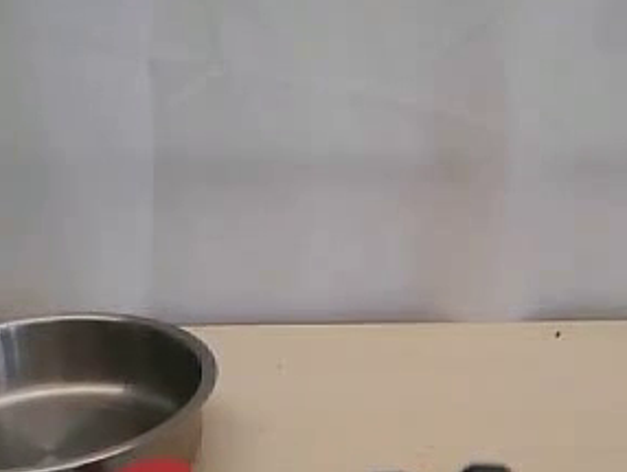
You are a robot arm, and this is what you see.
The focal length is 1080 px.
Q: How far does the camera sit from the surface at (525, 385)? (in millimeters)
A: 635 millimeters
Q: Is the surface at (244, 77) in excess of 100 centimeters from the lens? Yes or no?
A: No
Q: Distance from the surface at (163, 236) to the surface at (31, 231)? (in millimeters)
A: 83 millimeters
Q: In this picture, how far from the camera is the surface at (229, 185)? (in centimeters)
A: 69.4 centimeters
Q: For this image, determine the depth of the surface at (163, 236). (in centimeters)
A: 71.1 centimeters
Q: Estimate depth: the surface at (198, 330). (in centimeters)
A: 72.4 centimeters
